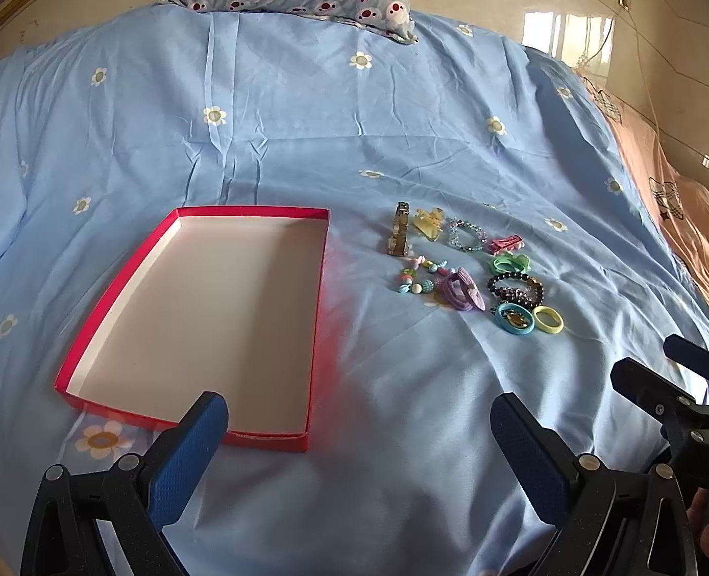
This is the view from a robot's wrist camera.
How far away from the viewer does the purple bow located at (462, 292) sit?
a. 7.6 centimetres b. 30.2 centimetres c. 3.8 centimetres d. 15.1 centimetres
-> b
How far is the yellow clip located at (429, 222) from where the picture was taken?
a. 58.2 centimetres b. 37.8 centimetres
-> b
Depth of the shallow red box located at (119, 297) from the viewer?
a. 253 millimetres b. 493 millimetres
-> a
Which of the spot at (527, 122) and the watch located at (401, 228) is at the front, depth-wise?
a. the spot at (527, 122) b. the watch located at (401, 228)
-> b
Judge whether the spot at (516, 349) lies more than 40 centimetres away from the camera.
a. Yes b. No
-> b
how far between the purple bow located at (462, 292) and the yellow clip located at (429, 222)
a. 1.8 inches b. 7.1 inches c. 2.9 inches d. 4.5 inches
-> d
